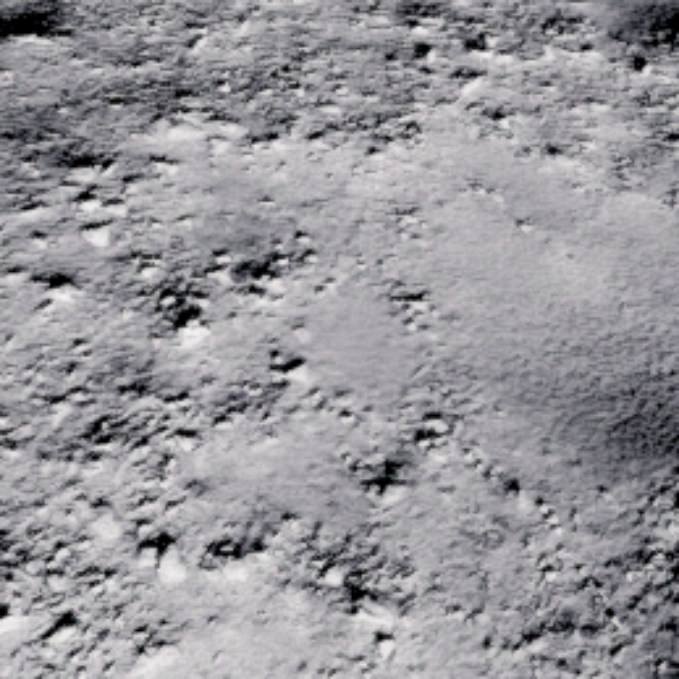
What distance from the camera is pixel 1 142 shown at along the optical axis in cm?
245

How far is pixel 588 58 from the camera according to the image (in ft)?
12.0

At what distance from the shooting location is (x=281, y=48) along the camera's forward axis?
3.18 metres

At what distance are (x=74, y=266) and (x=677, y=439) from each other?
1612mm

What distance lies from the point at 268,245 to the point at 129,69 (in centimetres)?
99

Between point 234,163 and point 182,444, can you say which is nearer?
point 182,444

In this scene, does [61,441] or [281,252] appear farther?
[281,252]

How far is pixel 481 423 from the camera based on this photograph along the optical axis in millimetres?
2149

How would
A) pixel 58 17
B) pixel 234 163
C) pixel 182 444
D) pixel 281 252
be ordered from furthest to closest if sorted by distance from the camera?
pixel 58 17 > pixel 234 163 > pixel 281 252 > pixel 182 444

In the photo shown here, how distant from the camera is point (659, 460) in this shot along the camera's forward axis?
2.20m

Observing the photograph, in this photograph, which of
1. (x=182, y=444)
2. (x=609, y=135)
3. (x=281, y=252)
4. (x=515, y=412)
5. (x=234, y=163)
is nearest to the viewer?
(x=182, y=444)

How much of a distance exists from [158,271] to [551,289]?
115 centimetres

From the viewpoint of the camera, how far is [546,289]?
2.53 metres

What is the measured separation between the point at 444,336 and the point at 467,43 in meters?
1.80

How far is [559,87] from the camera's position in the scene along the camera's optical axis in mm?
3420

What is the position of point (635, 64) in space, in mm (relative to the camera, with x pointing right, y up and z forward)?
(1348, 1263, 3693)

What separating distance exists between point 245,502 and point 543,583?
645 millimetres

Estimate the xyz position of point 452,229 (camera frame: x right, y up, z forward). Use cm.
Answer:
(35, 36, 263)

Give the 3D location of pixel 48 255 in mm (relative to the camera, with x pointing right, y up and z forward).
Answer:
(-774, 233, 2198)

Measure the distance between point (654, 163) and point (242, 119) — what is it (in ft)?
5.15

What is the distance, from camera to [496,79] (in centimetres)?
336

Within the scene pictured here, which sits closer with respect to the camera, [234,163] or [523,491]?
[523,491]

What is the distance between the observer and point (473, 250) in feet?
8.48
